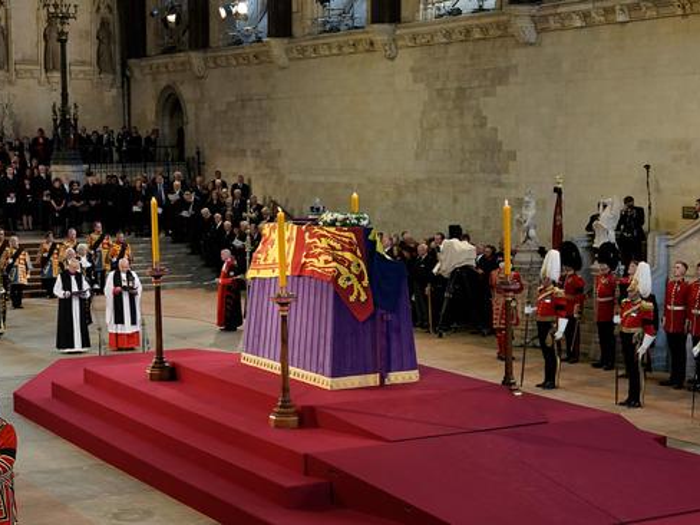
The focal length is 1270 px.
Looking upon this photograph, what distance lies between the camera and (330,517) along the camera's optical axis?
31.4ft

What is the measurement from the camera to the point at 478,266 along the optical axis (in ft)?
64.4

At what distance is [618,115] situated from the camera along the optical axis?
19.4m

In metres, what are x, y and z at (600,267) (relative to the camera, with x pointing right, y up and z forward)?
(3.23, -0.06, 16.44)

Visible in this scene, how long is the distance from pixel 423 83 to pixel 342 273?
1246 centimetres

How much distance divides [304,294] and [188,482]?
2.26 meters

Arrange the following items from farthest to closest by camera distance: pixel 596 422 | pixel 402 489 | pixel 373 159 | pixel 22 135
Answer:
pixel 22 135 > pixel 373 159 > pixel 596 422 > pixel 402 489

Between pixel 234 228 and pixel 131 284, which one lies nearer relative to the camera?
pixel 131 284

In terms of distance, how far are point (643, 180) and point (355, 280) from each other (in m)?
8.67

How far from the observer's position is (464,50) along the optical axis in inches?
887

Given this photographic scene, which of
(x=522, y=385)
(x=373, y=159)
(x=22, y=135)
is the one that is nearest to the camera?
(x=522, y=385)

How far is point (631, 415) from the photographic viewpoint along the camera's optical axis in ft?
45.6

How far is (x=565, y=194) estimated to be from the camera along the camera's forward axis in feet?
67.0

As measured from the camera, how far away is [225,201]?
26.5 meters

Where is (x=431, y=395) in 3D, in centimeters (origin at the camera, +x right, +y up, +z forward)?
(73, -120, 1145)

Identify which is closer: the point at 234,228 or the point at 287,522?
the point at 287,522

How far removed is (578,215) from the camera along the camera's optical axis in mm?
20170

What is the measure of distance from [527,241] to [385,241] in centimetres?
239

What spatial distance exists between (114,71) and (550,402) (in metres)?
24.2

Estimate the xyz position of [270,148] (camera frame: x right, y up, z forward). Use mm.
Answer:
(-1776, 2544, 28263)

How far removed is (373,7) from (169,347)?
914 centimetres

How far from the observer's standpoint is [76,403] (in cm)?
1367

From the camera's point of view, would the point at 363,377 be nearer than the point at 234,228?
Yes
